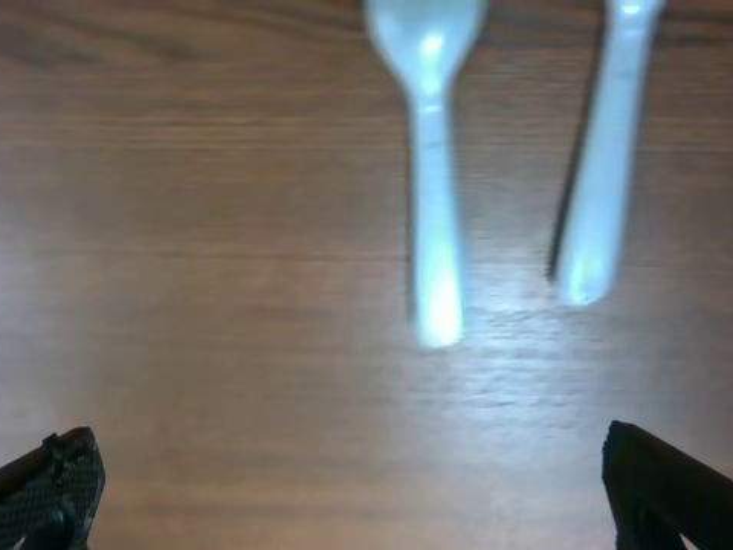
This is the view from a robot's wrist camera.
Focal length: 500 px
So how far away from us is the white fork seen at (605, 153) in this picture?
Answer:
174 millimetres.
Which is farther away in this picture, the surface at (371, 440) or the surface at (542, 61)?
Answer:
The surface at (371, 440).
What is the distance between the camera and the white spoon seen at (428, 168)?
Answer:
178 millimetres.
Distance of the surface at (348, 45) from the lens?
Answer:
161 millimetres.
Find the depth of the surface at (67, 45).
Answer:
162 millimetres.
Give me the direct distance from the surface at (67, 45) to the white fork seen at (605, 153).
Answer:
188 millimetres.
What is the direct line distance between the white spoon seen at (428, 168) and the surface at (342, 393)?
Answer:
116 millimetres.
